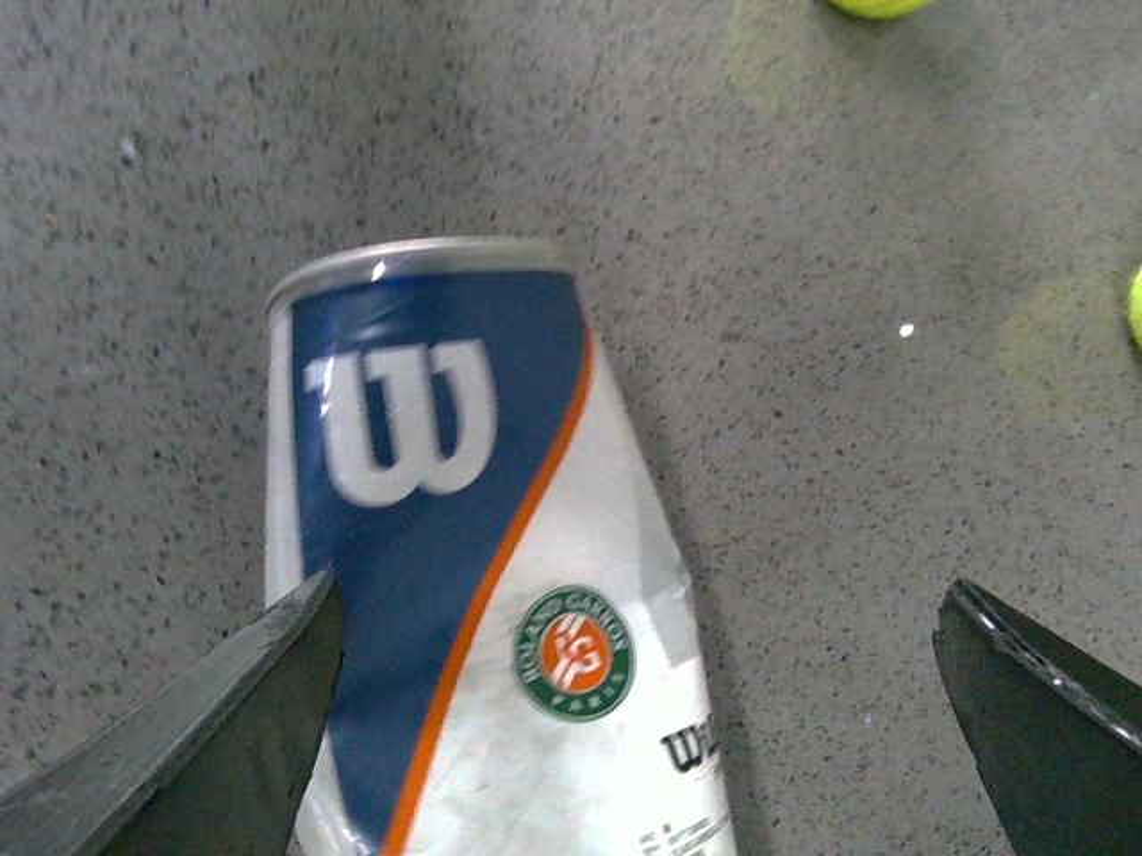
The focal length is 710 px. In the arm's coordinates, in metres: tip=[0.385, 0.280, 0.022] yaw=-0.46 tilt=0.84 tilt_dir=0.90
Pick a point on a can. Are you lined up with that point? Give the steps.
Can: pixel (446, 534)
Where the gripper would land, going straight down: (549, 611)
Error right in the picture ≈ -0.022 m
Error up in the picture ≈ 0.013 m
Picture right, in the arm's axes = (cos(yaw), sin(yaw)) = (cos(-0.46), sin(-0.46)) = (0.896, -0.444)
Picture up, in the arm's axes = (-sin(yaw), cos(yaw)) = (0.444, 0.896)
Move = error right * picture right + error up * picture up = -0.022 * (0.896, -0.444) + 0.013 * (0.444, 0.896) = (-0.014, 0.021) m
Target = tip + move = (0.385, 0.280) + (-0.014, 0.021) = (0.371, 0.301) m
Length of the move = sqrt((-0.014)^2 + 0.021^2) = 0.025 m
Lined up (within 0.02 m)? 0.025 >= 0.02, so no
